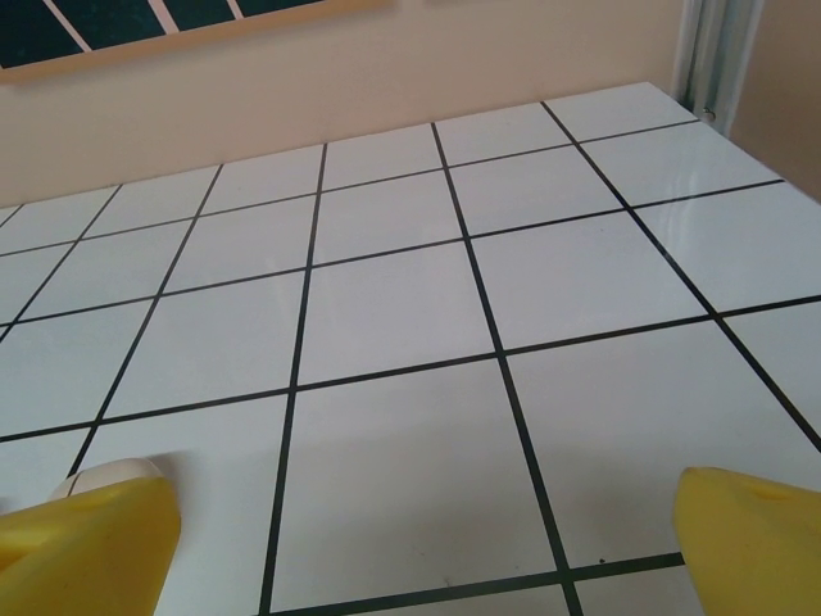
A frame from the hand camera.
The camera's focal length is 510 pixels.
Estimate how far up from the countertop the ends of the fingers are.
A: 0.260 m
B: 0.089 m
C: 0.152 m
B: 0.089 m
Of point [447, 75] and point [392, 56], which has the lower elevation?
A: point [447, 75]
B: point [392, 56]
A: point [447, 75]
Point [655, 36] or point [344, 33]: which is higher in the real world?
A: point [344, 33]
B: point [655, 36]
A: point [344, 33]
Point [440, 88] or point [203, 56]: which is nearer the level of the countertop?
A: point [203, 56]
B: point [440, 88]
B: point [440, 88]
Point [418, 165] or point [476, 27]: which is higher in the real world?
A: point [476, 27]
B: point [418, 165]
A: point [476, 27]
